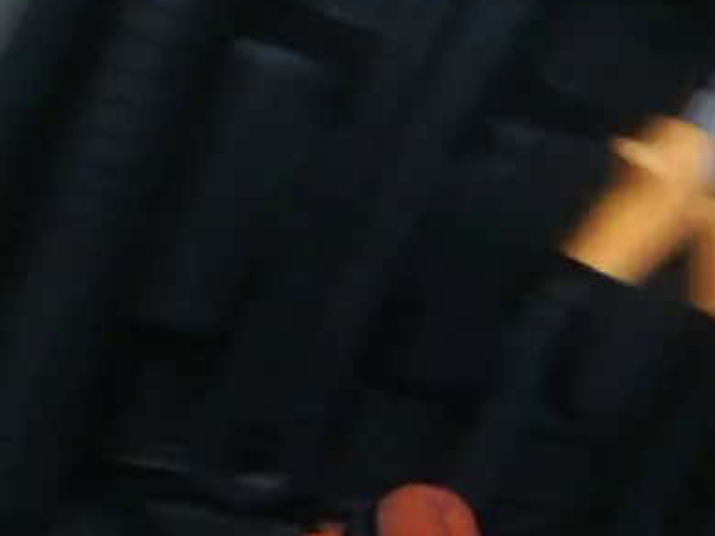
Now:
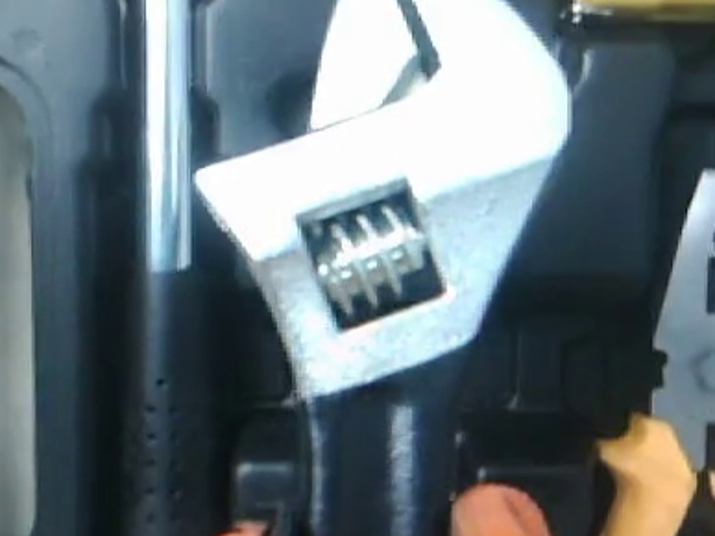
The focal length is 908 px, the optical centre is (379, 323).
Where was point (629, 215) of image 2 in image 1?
out of view
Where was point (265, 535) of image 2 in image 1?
on the gripper
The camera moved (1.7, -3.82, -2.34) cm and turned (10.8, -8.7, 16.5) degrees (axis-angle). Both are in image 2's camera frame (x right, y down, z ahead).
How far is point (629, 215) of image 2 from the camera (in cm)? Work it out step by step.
Match in image 1: out of view, so can't triangulate
Depth by eye: about 17.8 cm
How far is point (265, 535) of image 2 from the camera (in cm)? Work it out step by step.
Match in image 1: it moves with the camera, so can't triangulate
Depth by eye: about 10.3 cm
